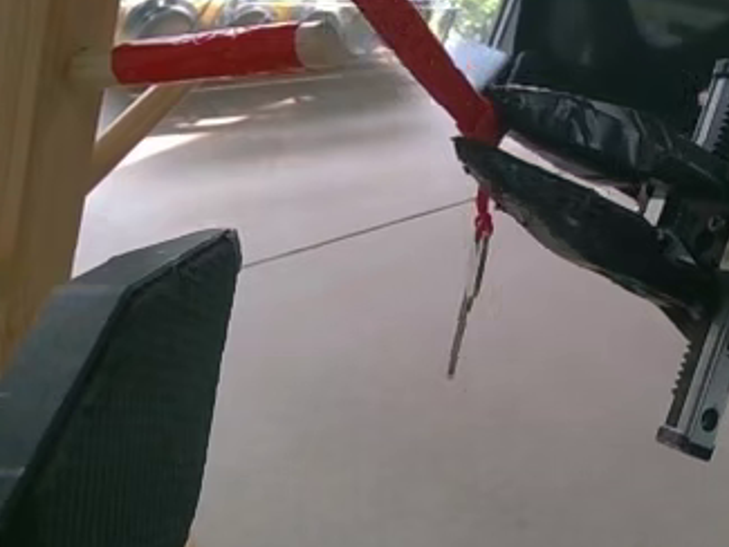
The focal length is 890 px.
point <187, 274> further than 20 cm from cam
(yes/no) No.
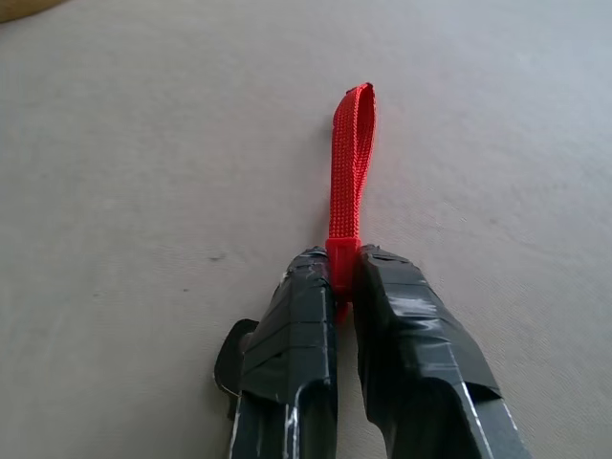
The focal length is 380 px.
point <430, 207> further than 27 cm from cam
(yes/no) No.
